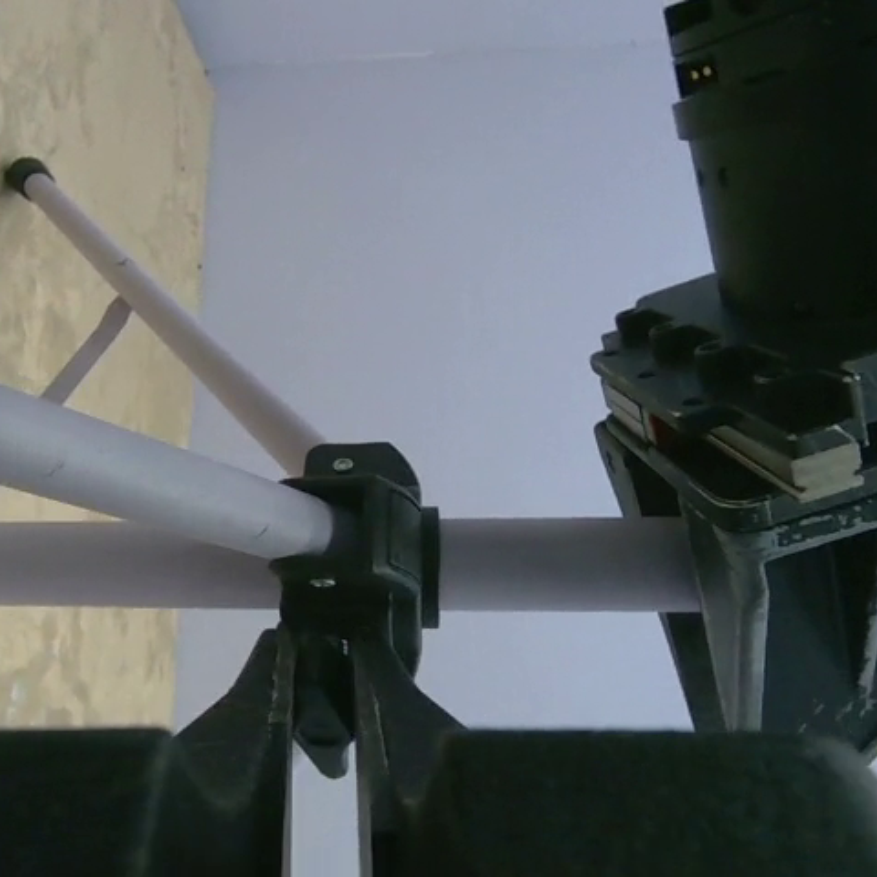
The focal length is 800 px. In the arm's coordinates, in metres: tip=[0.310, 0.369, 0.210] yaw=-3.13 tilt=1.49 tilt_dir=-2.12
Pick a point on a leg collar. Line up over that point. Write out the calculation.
Leg collar: at (362, 538)
Where the gripper would land: (324, 643)
Offset right in the image: about -0.012 m, ignoring height (the point only appears right of the landing spot because of the viewpoint)
Offset up in the image: about 0.017 m
Image right, in the arm's axes = (cos(yaw), sin(yaw)) = (cos(-3.13), sin(-3.13)) = (-1.000, -0.012)
Image up, in the arm's axes = (-sin(yaw), cos(yaw)) = (0.012, -1.000)
Move = offset right * image right + offset up * image up = -0.012 * (-1.000, -0.012) + 0.017 * (0.012, -1.000) = (0.012, -0.017) m
New position = tip + move = (0.310, 0.369) + (0.012, -0.017) = (0.322, 0.352) m
Distance to move = sqrt(0.012^2 + (-0.017)^2) = 0.021 m
Lined up to begin with (within 0.02 m)? 0.021 >= 0.02, so no
